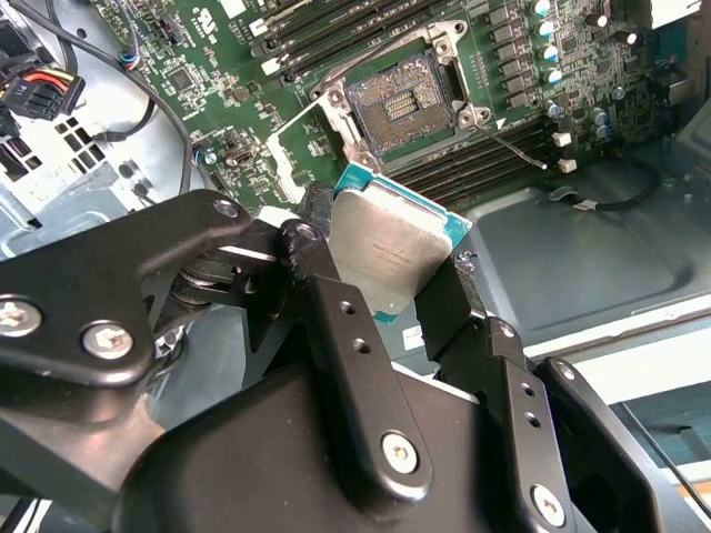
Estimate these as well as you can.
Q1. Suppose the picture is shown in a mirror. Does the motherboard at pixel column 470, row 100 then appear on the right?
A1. no

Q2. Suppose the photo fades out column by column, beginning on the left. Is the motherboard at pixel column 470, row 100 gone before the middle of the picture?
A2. no

